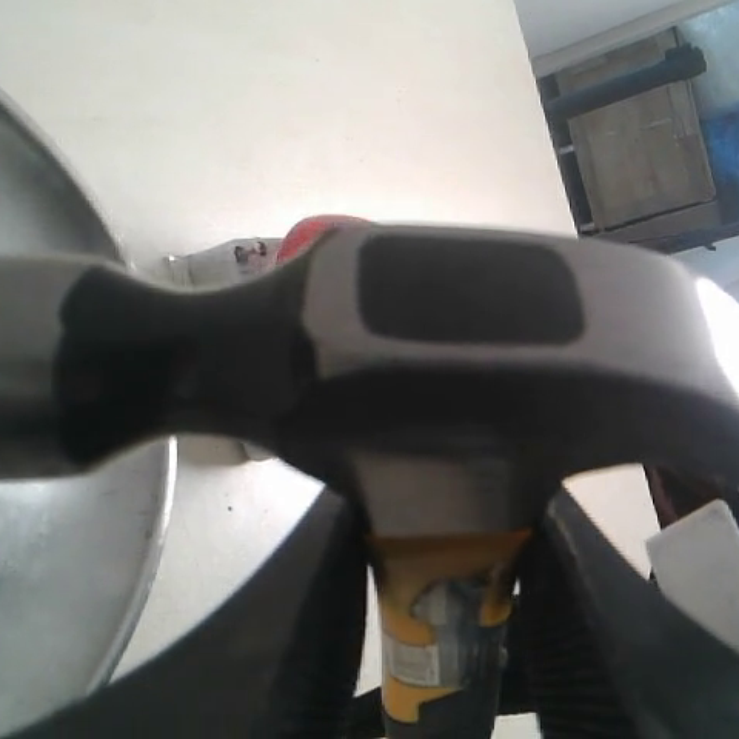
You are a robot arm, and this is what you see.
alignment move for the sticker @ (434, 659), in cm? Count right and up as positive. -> (-0.3, -0.8)
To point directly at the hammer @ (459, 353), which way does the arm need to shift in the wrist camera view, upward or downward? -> up
